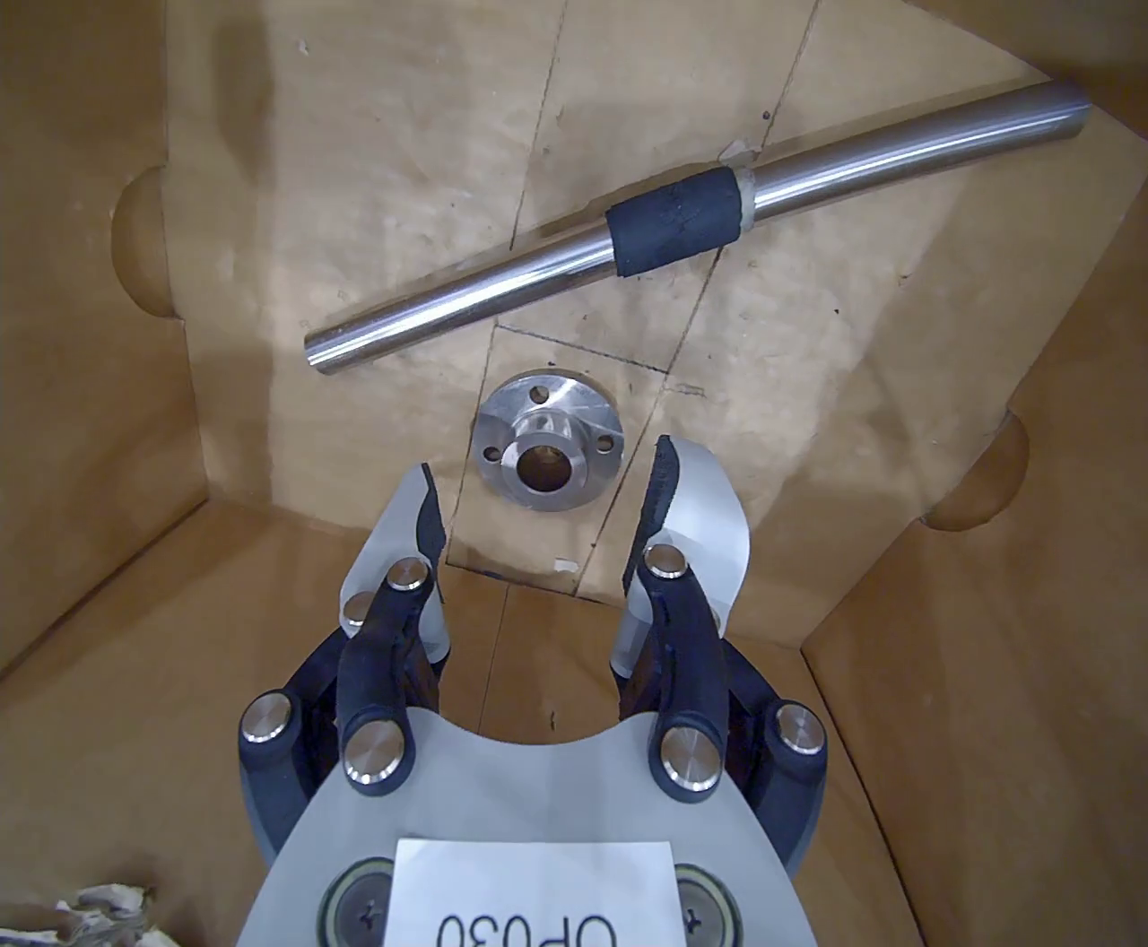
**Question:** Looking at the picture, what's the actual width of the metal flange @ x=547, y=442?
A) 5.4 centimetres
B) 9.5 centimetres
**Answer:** A

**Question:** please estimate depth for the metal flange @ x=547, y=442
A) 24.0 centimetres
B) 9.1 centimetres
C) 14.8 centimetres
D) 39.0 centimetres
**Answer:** C

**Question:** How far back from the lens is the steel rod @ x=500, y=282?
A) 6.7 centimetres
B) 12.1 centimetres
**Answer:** B

